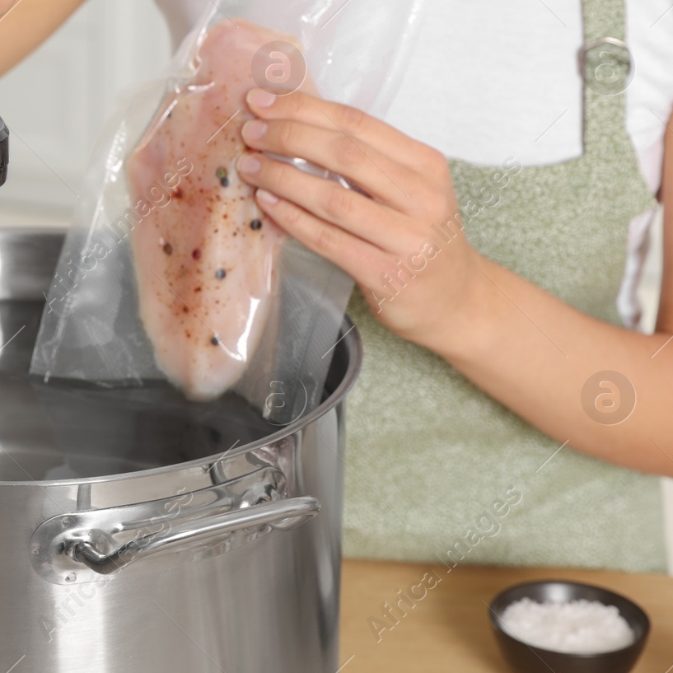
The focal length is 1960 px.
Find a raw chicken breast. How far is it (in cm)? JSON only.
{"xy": [204, 220], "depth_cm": 97.8}
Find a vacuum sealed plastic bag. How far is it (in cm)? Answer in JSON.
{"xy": [193, 205], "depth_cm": 97.9}
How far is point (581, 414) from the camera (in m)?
1.088
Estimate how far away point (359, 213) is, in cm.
93.5
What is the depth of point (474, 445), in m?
1.199
